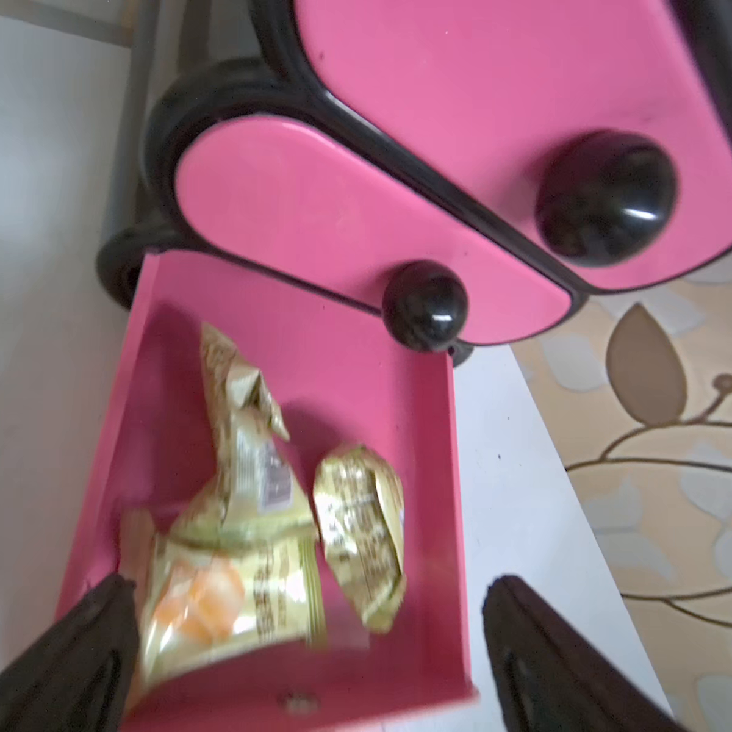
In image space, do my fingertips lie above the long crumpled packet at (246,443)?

No.

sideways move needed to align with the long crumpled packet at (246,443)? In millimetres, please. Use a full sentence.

The side offset from the fingertips to the long crumpled packet at (246,443) works out to 24 mm to the left.

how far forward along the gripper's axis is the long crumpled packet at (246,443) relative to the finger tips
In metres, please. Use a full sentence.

The forward distance from the fingertips along the approach axis to the long crumpled packet at (246,443) is 0.057 m.

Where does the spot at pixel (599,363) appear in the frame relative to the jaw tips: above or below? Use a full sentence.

The spot at pixel (599,363) appears above the jaw tips in the frame.

